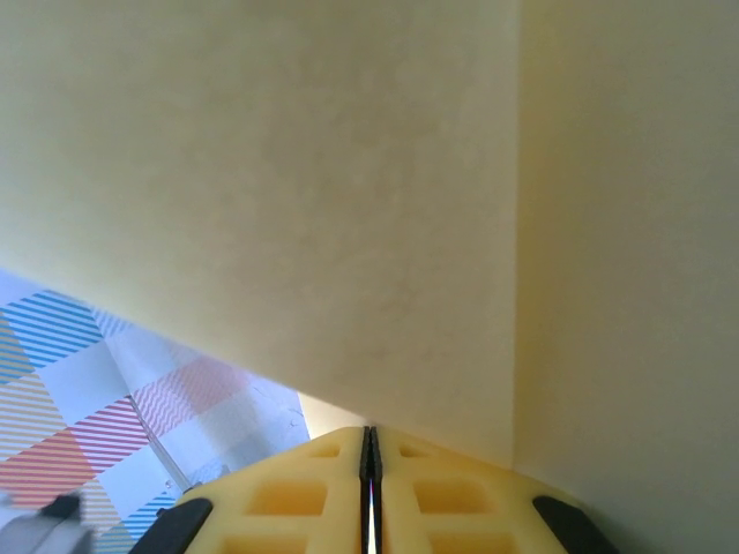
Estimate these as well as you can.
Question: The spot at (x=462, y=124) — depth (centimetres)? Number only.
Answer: 6.3

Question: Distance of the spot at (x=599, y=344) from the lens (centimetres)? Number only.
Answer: 5.8

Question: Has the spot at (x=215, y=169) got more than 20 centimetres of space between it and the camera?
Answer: Nope

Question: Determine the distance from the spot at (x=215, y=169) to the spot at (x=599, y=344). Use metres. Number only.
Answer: 0.072

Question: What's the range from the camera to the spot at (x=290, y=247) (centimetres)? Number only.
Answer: 8.6

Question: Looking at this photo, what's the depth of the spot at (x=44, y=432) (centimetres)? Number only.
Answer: 55.1

